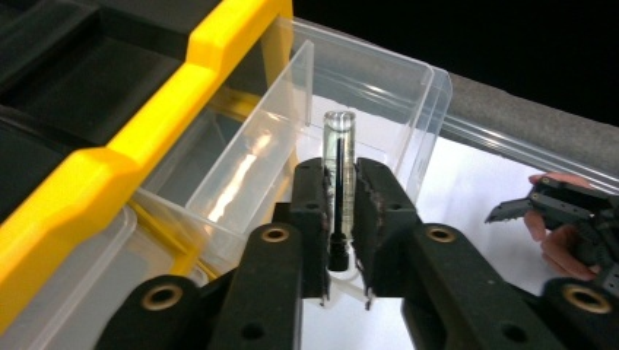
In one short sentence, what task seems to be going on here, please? A gripper seems to be moving a small shiny metallic item into or out of a clear plastic bin.
How far does the camera sit from the point at (31,156)? 4.2 inches.
Depth-wise, the point at (425,32) or the spot at (409,95): which comes first? The spot at (409,95).
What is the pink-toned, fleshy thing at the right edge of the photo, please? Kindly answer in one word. Hand
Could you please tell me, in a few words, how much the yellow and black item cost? The photo can't show its price.
